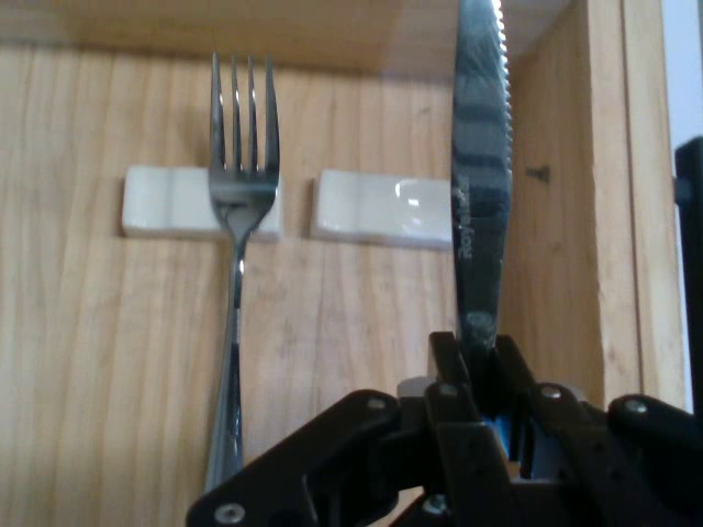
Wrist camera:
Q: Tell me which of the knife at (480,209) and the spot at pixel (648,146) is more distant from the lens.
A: spot at pixel (648,146)
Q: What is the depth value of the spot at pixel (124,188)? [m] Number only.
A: 0.316
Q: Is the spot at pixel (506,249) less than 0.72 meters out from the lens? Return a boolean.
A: True
